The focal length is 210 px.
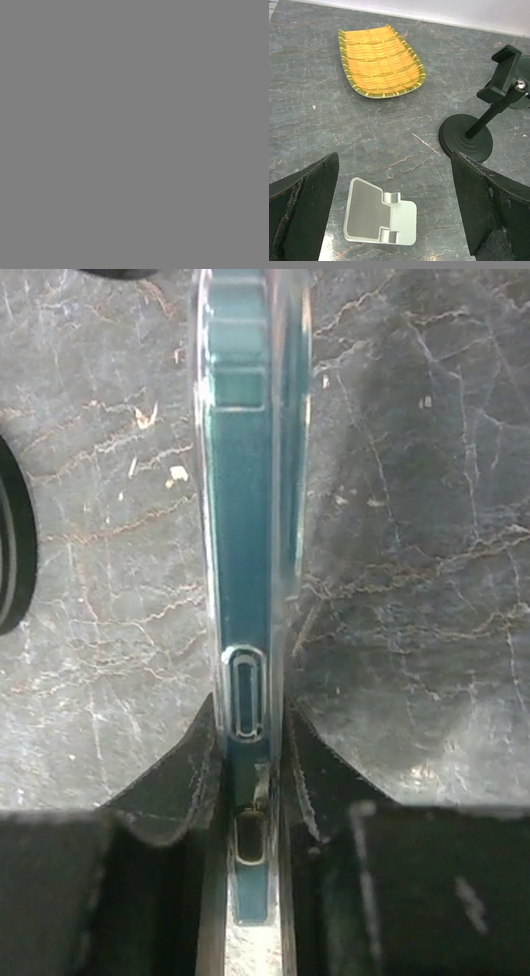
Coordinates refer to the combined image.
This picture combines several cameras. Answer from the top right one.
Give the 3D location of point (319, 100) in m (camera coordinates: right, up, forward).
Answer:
(-0.160, 0.059, 0.424)

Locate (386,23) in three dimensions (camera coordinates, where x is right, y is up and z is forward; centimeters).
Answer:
(-3.6, 28.8, 57.3)

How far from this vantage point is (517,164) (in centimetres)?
43.1

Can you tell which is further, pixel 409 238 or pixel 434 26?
pixel 434 26

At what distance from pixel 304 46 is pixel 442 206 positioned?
45.4 cm

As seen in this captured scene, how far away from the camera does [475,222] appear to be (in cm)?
10.5

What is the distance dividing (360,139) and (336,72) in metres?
0.171

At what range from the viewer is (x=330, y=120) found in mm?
408

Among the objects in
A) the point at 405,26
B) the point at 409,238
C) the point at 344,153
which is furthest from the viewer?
the point at 405,26

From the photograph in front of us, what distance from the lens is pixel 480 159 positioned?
1.338 feet

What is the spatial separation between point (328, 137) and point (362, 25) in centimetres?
33.2

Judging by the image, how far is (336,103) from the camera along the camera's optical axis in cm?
42.8

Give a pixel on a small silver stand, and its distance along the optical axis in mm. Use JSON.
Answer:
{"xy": [380, 217], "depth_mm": 276}

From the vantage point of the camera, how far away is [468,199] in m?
0.115

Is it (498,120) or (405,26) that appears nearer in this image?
(498,120)

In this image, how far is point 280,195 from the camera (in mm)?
77

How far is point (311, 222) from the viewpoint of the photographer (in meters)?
0.101

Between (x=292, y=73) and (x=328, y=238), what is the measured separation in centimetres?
33.2
